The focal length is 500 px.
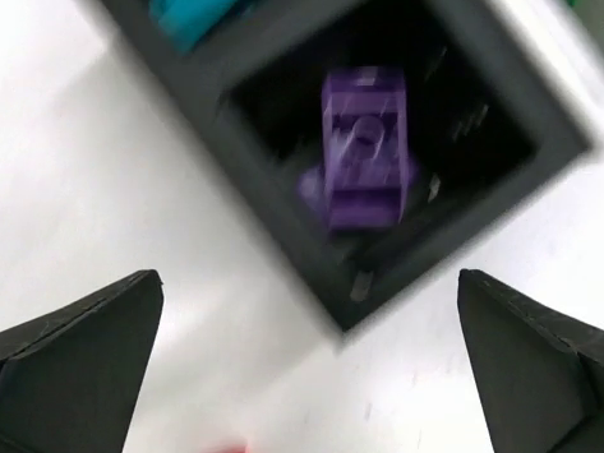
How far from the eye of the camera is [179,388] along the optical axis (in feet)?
0.92

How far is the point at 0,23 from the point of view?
0.940ft

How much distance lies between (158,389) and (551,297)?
233 mm

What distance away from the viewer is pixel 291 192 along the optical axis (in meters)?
0.16

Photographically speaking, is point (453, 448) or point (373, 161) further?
point (453, 448)

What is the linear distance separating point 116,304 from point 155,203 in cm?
17.0

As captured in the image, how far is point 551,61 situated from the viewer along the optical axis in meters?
0.16

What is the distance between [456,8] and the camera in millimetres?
161

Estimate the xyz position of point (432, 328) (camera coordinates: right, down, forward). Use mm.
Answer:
(76, 59, 287)

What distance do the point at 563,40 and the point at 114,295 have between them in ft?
0.52

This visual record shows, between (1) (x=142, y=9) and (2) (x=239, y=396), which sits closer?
(1) (x=142, y=9)

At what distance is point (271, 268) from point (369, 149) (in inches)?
4.33

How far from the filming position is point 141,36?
6.18 inches

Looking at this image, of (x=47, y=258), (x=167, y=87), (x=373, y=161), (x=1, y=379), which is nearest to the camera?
(x=1, y=379)

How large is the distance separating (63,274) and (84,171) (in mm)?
59

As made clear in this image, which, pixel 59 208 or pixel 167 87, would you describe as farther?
pixel 59 208

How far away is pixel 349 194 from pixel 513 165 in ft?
0.22

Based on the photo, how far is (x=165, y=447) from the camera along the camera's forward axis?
0.917 feet

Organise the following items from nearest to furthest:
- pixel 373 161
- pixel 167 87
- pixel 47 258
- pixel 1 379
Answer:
pixel 1 379, pixel 167 87, pixel 373 161, pixel 47 258

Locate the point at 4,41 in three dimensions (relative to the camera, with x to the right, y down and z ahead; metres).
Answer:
(-0.167, -0.104, 0.286)

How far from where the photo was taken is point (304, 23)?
0.520 feet

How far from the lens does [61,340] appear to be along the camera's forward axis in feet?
0.32

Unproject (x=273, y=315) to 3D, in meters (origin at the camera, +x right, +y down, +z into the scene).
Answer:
(-0.016, 0.051, 0.284)
